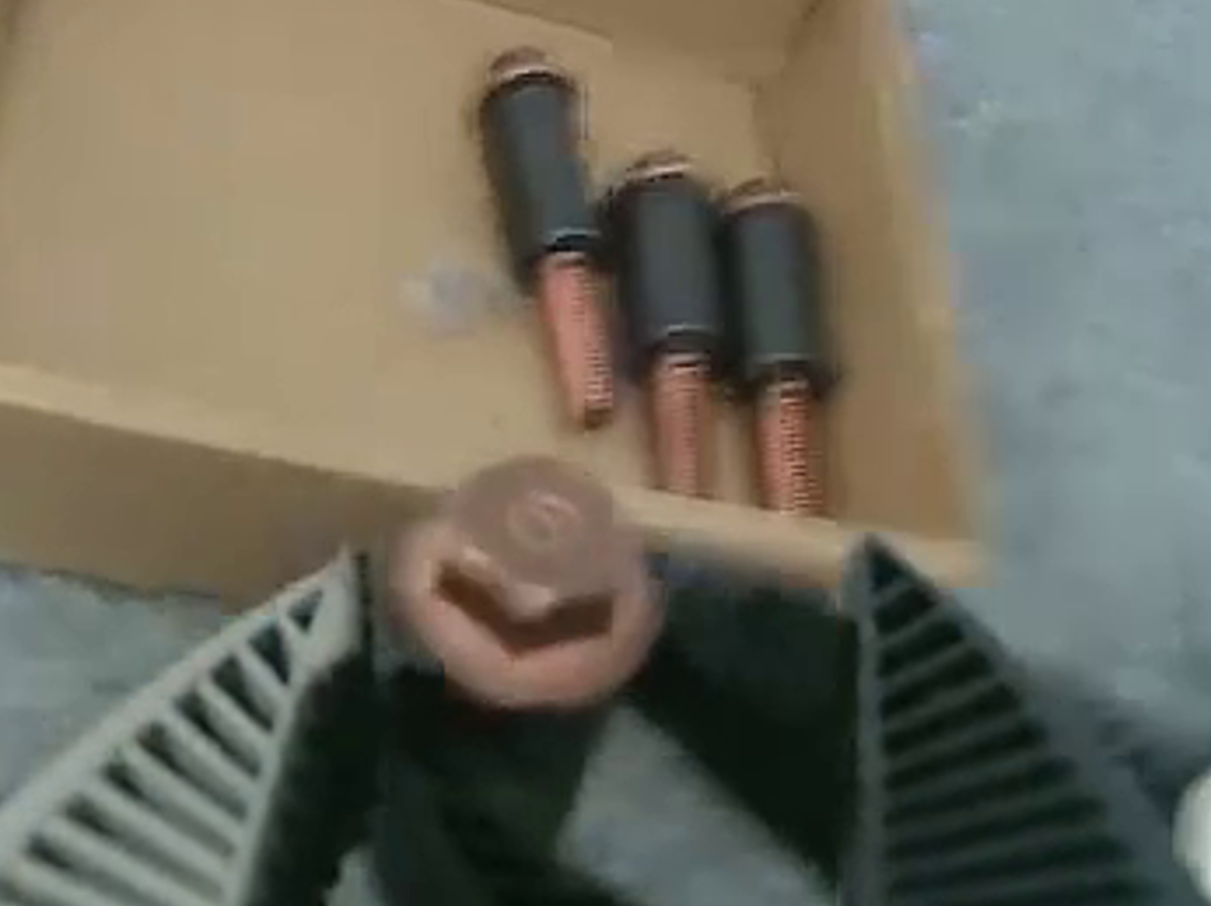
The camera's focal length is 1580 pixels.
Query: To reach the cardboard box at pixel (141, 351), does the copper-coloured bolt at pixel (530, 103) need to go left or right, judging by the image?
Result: left
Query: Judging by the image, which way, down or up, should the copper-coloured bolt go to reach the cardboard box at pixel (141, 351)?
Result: down
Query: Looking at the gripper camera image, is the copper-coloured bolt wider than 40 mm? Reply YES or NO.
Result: NO
